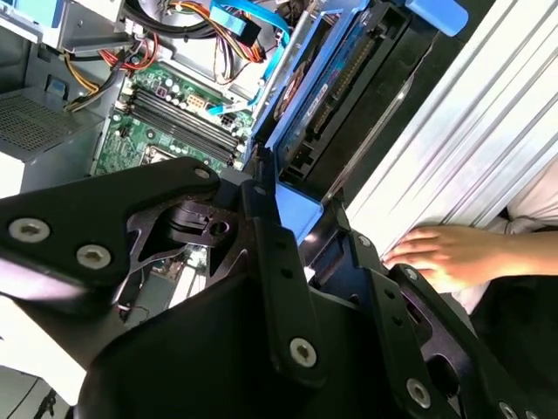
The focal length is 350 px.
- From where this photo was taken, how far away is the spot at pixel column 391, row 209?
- about 48.8 centimetres
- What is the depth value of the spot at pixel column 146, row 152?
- about 43.8 centimetres
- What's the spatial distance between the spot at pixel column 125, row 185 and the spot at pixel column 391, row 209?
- about 44.9 centimetres
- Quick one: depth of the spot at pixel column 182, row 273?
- about 51.1 centimetres
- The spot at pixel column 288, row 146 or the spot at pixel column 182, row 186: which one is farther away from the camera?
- the spot at pixel column 288, row 146
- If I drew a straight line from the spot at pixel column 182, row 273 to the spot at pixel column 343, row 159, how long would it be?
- about 42.7 centimetres
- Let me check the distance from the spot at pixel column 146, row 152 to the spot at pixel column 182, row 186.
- about 37.5 centimetres
